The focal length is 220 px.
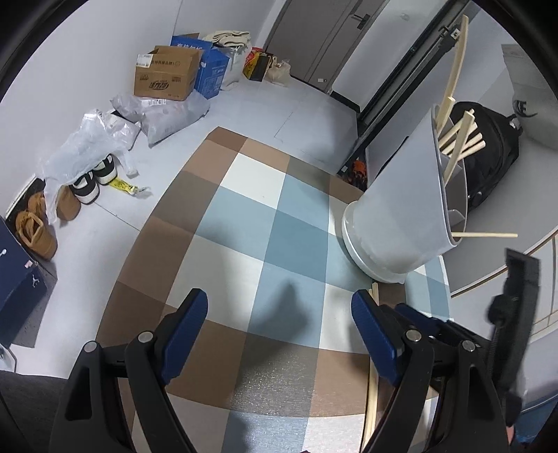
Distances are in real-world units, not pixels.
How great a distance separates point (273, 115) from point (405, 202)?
1.290m

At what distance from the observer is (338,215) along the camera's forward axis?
26.3 cm

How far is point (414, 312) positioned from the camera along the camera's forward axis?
184 mm

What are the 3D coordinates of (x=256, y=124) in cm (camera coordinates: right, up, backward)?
(-12.4, 63.2, -107.7)

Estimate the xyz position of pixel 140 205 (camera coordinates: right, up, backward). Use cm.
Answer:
(-45.6, 10.5, -59.9)

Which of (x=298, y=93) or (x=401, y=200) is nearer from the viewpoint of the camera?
(x=401, y=200)

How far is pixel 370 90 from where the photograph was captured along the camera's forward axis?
1760mm

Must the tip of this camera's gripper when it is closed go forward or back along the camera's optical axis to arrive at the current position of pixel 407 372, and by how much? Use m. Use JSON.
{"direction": "back", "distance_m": 0.079}

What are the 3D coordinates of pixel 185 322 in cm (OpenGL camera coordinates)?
(-4.0, -3.7, -8.2)

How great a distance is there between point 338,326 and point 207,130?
3.334 feet

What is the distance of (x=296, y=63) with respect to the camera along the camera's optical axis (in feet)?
5.790

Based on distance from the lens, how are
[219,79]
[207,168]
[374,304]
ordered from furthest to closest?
[219,79] → [207,168] → [374,304]

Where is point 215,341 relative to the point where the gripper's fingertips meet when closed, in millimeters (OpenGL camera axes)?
(-46, -41, -9)

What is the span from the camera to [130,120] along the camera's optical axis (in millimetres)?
675

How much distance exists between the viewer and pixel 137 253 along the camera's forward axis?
5.70 inches

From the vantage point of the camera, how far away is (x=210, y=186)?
0.207 metres

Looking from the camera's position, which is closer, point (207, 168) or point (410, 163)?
point (410, 163)

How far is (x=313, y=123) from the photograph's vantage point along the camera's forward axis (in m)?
1.349

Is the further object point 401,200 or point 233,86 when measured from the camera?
point 233,86

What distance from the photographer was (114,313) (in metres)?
0.115

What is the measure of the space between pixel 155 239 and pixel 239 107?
1.243 metres

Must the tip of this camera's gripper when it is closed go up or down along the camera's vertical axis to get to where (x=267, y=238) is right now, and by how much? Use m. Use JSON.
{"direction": "up", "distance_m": 0.034}

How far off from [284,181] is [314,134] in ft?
3.920

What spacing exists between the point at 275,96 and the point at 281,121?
424 mm

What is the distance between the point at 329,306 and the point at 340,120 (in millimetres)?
1854

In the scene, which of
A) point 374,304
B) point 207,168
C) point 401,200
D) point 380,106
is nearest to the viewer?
point 374,304

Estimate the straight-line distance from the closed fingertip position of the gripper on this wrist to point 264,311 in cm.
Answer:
4.6
